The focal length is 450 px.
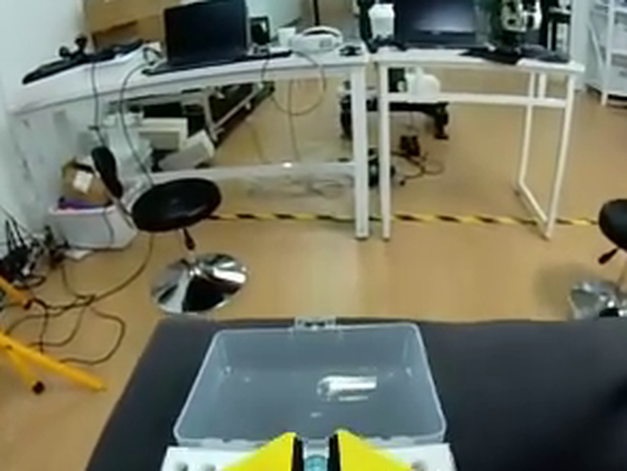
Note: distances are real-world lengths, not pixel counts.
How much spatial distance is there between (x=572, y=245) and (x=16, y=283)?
8.167 ft

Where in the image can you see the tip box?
(311,375)

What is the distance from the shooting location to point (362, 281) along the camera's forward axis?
163.7cm

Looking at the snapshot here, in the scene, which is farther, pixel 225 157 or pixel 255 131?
pixel 255 131

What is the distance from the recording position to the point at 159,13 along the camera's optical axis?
2.829m

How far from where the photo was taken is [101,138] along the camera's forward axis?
2.434 metres

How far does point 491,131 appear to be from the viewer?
286.8 cm

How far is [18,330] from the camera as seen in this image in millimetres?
1530

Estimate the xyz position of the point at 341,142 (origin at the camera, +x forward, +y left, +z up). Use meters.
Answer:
(2.859, -0.177, 0.594)

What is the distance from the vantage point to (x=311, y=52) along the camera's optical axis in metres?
1.490

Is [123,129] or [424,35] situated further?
[123,129]

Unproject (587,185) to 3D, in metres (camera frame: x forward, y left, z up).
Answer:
(2.164, -1.497, 0.298)

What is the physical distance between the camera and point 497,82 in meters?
3.940

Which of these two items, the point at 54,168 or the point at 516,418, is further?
the point at 54,168

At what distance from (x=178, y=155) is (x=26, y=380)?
1.599m

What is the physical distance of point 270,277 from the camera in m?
1.702

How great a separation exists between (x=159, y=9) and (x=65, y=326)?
2.372m

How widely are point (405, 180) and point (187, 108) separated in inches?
58.72
